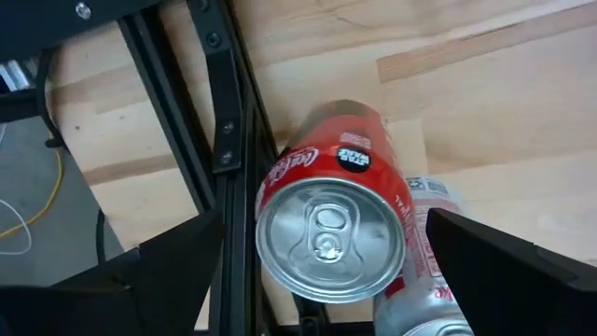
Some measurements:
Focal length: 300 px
TCP lateral offset to the can near [334, 202] (centimetres; count left as positive): -0.2
the can near [334, 202] above/below tool axis (wrist cam) (centimetres; use signs: + is down): -0.9
the can near [334, 202] camera range (centimetres): 10.6
